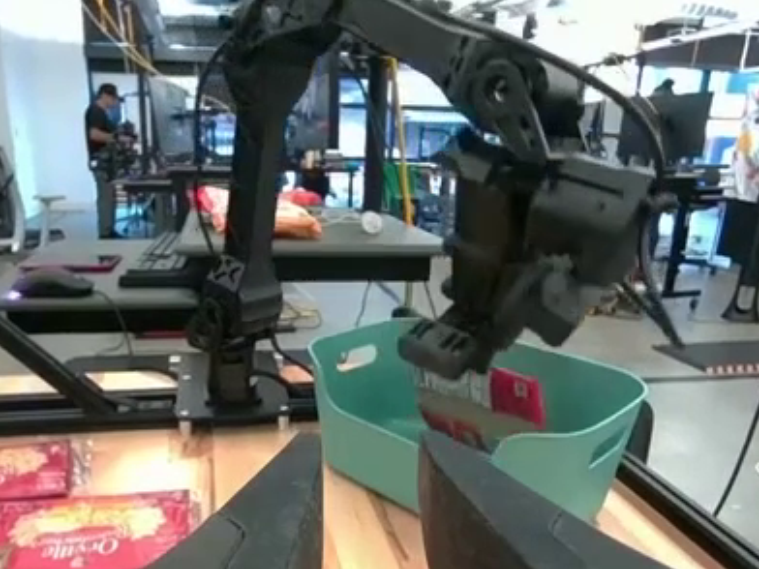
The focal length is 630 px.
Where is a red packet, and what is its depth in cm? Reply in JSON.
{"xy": [483, 409], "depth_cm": 52.6}
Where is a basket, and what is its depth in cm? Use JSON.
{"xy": [380, 449], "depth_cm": 53.8}
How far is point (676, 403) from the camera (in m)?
2.79
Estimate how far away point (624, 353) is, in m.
3.44
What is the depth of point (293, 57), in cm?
54.9
